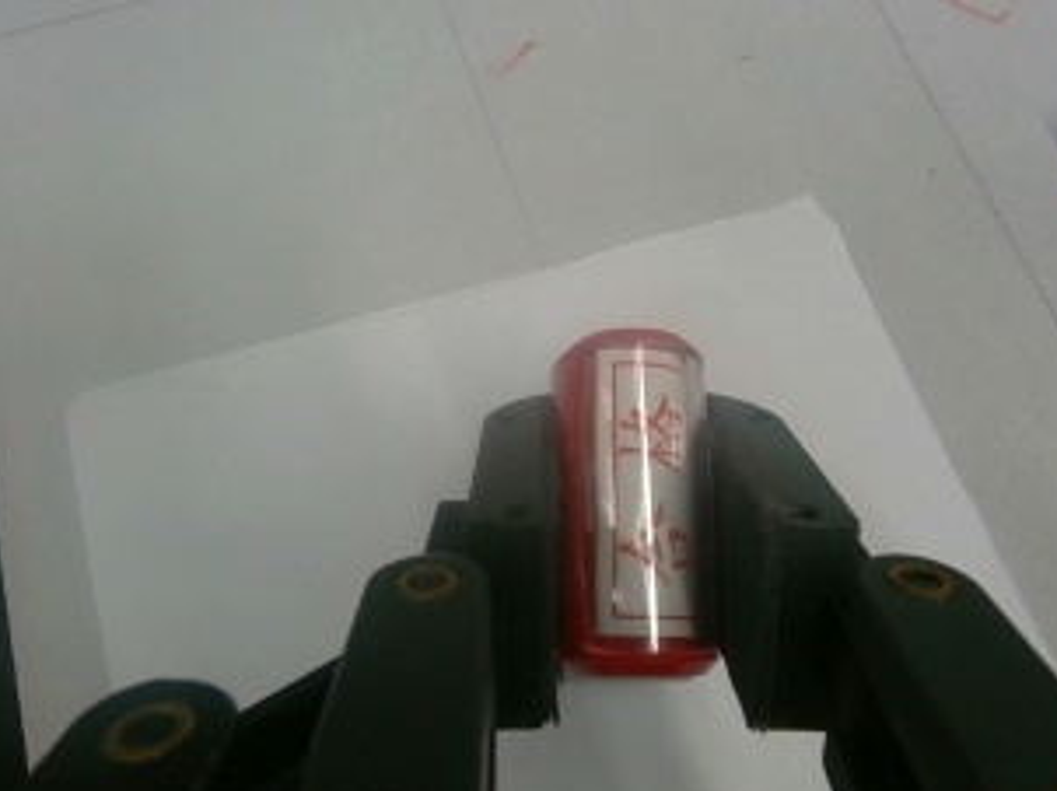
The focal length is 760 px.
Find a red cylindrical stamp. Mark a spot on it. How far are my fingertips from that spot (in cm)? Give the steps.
Where the fingertips would meet: at (618, 463), depth ≈ 11.2 cm
Red cylindrical stamp: at (628, 376), depth ≈ 9.6 cm
Forward = object depth - fingertip depth = 9.6 - 11.2 = -1.6 cm
Right of the fingertips ≈ 0.0 cm
Down from the fingertips ≈ -1.2 cm
Total distance = sqrt(forward^2 + right^2 + down^2) = sqrt((-1.6)^2 + 0.0^2 + (-1.2)^2) = 2.0 cm
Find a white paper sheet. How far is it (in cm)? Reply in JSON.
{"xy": [274, 460], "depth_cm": 13.6}
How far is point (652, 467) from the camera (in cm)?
9.2
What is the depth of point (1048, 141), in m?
0.160
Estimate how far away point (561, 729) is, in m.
0.124
